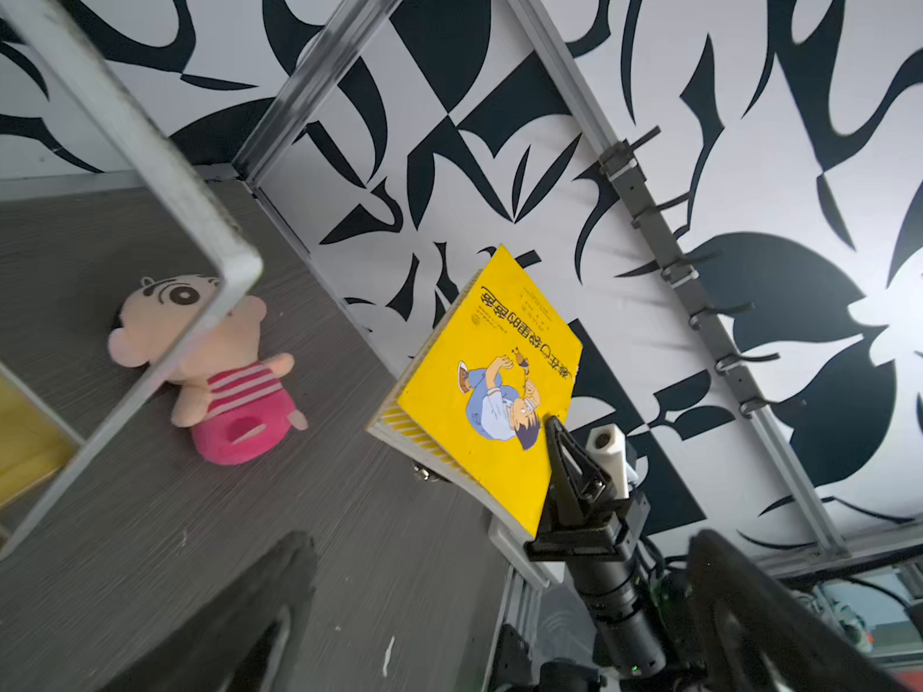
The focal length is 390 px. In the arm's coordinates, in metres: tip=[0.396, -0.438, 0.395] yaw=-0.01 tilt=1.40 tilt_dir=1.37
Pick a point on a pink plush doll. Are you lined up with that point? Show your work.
Pink plush doll: pixel (234, 406)
Where the gripper would land if lowered straight down: below the picture
Gap right in the picture ≈ -0.021 m
Gap up in the picture ≈ 0.198 m
Picture right, in the arm's axes = (cos(yaw), sin(yaw)) = (cos(-0.01), sin(-0.01)) = (1.000, -0.010)
Picture up, in the arm's axes = (-sin(yaw), cos(yaw)) = (0.010, 1.000)
Move = gap right · picture right + gap up · picture up = -0.021 · (1.000, -0.010) + 0.198 · (0.010, 1.000) = (-0.019, 0.198) m
New position = tip + move = (0.396, -0.438) + (-0.019, 0.198) = (0.377, -0.240) m
Length of the move = √((-0.019)² + 0.198²) = 0.199 m
Lined up (within 0.02 m)? 0.199 ≥ 0.02, so no
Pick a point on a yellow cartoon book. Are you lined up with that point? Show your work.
Yellow cartoon book: pixel (489, 377)
Where the gripper would land if lowered straight down: below the picture
Gap right in the picture ≈ 0.095 m
Gap up in the picture ≈ 0.175 m
Picture right, in the arm's axes = (cos(yaw), sin(yaw)) = (cos(-0.01), sin(-0.01)) = (1.000, -0.010)
Picture up, in the arm's axes = (-sin(yaw), cos(yaw)) = (0.010, 1.000)
Move = gap right · picture right + gap up · picture up = 0.095 · (1.000, -0.010) + 0.175 · (0.010, 1.000) = (0.097, 0.174) m
New position = tip + move = (0.396, -0.438) + (0.097, 0.174) = (0.493, -0.264) m
Length of the move = √(0.097² + 0.174²) = 0.199 m
Lined up (within 0.02 m)? 0.199 ≥ 0.02, so no
